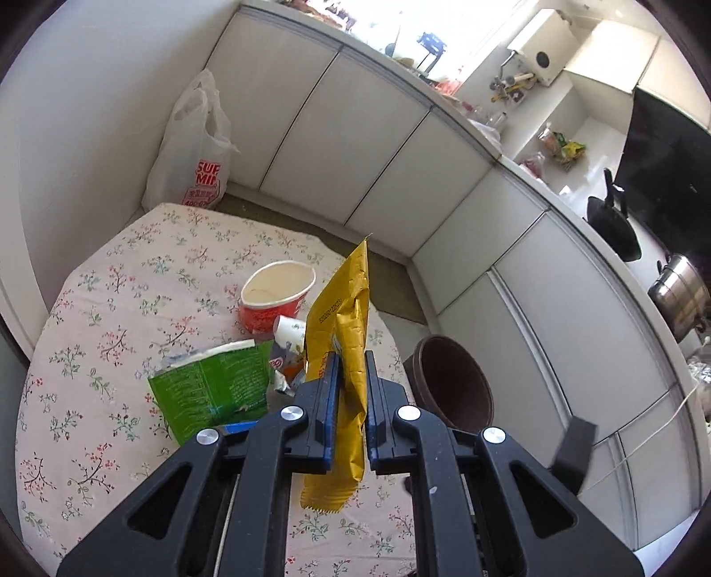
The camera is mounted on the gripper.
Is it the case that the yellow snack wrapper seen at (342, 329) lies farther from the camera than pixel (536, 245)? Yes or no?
no
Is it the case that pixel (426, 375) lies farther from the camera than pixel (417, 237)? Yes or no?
no
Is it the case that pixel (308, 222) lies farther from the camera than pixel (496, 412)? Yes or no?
yes
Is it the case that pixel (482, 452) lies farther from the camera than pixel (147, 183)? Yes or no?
no
